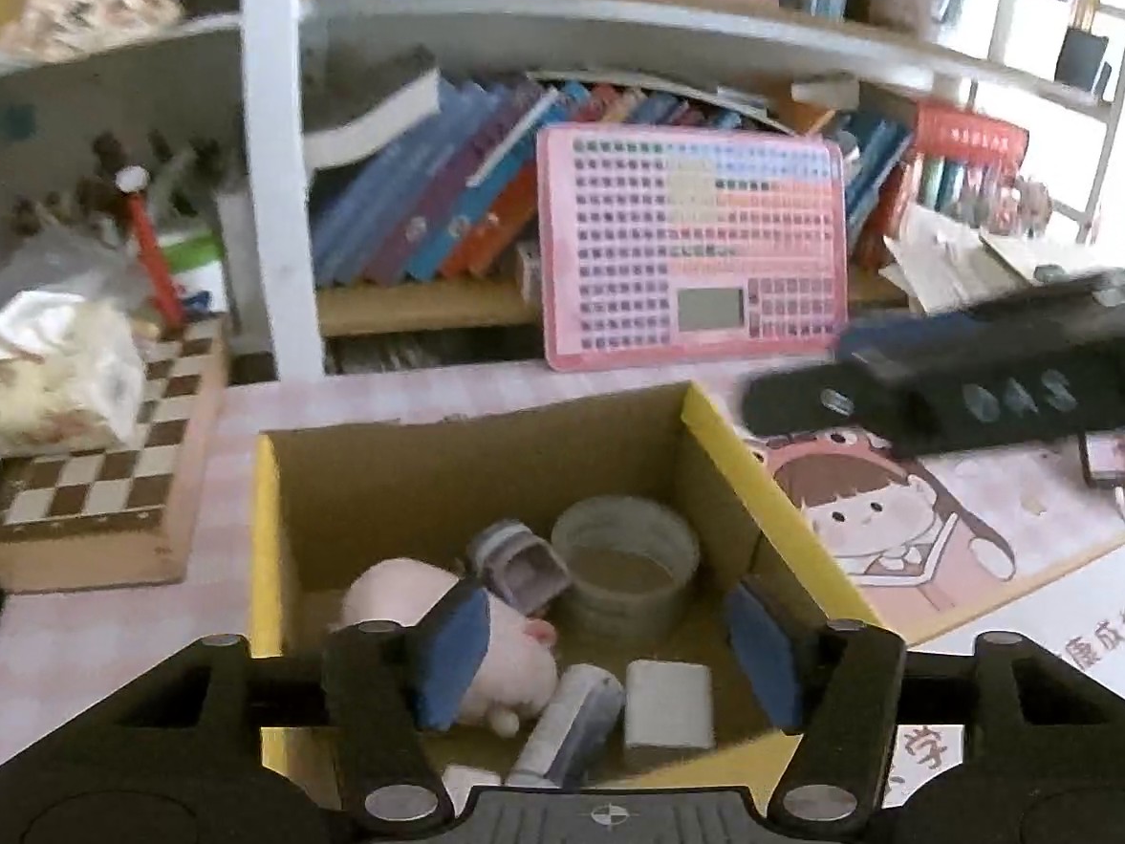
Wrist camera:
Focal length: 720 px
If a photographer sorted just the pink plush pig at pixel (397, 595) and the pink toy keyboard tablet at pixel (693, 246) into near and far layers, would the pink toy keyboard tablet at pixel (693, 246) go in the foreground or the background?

The background

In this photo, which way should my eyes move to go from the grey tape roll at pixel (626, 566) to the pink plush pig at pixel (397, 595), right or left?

Left

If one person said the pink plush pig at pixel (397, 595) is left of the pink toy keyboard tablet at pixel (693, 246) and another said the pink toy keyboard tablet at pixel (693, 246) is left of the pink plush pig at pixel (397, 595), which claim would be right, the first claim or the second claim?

The first claim

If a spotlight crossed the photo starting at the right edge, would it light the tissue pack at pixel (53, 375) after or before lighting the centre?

After

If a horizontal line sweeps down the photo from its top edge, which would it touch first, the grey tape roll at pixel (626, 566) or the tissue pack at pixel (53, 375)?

The tissue pack

